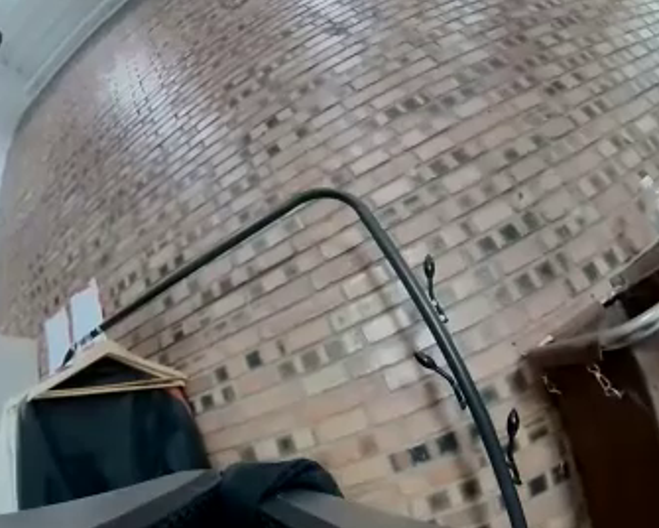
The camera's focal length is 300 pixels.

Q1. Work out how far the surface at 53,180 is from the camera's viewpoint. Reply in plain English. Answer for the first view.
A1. The camera is 143.3 centimetres from the surface at 53,180.

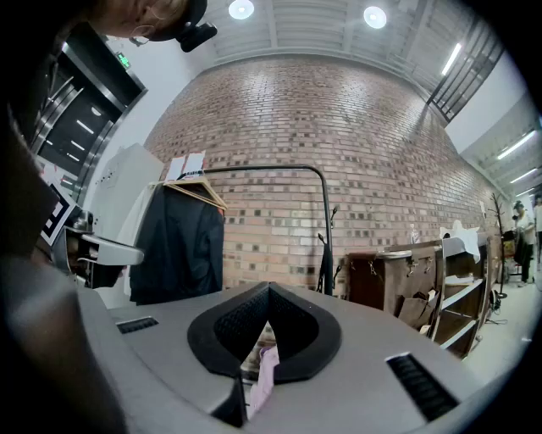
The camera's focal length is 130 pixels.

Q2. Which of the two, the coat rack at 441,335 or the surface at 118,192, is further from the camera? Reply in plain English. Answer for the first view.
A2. Probably the surface at 118,192.

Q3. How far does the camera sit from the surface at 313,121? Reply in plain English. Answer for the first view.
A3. It's roughly 103.5 centimetres from the lens.

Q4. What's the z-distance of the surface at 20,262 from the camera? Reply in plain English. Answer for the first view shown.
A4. It's about 126.0 centimetres away.

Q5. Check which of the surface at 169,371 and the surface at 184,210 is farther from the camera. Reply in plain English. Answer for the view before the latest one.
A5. The surface at 184,210, I'd say.

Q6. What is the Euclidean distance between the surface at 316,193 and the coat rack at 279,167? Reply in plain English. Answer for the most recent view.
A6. About 34.6 centimetres, straight-line.

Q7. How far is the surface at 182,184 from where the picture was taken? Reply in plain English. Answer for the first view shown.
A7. Estimated at 107.7 centimetres.

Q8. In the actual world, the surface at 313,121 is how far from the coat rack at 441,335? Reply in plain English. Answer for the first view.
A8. Somewhere around 84.3 centimetres.

